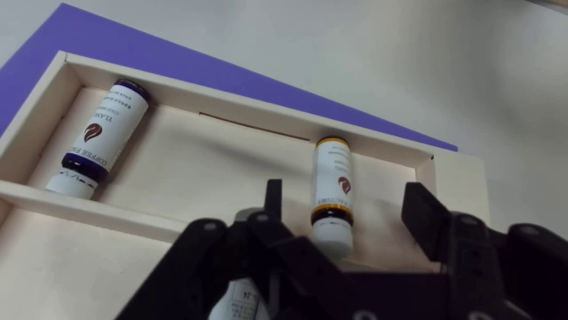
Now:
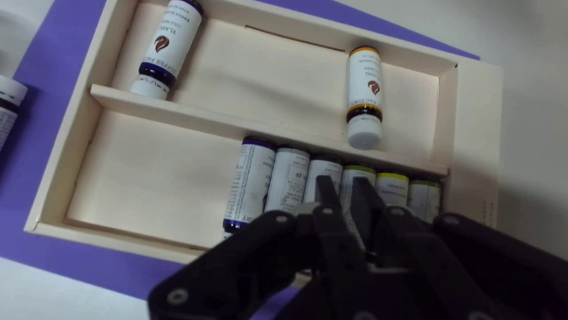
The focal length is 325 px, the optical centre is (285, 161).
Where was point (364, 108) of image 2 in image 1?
[332, 209]
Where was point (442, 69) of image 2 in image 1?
[417, 160]
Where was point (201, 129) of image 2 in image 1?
[132, 232]
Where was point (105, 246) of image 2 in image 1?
out of view
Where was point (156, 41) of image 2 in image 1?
[87, 129]
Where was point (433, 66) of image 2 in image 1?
[408, 158]
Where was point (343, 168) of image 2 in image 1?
hidden
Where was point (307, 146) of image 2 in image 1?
hidden
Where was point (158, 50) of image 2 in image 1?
[87, 139]
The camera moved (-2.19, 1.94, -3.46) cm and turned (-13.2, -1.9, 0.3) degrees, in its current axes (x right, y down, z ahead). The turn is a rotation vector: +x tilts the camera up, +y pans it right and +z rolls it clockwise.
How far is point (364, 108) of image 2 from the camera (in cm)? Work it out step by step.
In image 1: (332, 209)
Lens distortion: small
Without the rotation = (332, 209) rotated by (13.2, 1.9, -0.3) degrees = (343, 133)
Parallax in y = 133 − 108 = 25 px
Pixels from centre = 133 − 161 = -28 px
Depth = (focal length × move down − pixels from centre × move ahead) ÷ parallax = (325 × 1.94 − (-28) × (-3.46)) ÷ 25 = (630.5 − 96.88) ÷ 25 = 533.62 ÷ 25 = 21.3 cm
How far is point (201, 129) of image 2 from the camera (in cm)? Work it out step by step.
In image 1: (132, 232)
Lens distortion: small
Without the rotation = (132, 232) rotated by (13.2, 1.9, -0.3) degrees = (148, 156)
Parallax in x = 148 − 201 = -53 px
Pixels from centre = 148 − 285 = -137 px
Depth = (focal length × move right − pixels from centre × move ahead) ÷ parallax = (325 × (-2.19) − (-137) × (-3.46)) ÷ (-53) = (-711.75 − 474.02) ÷ (-53) = -1185.77 ÷ (-53) = 22.4 cm
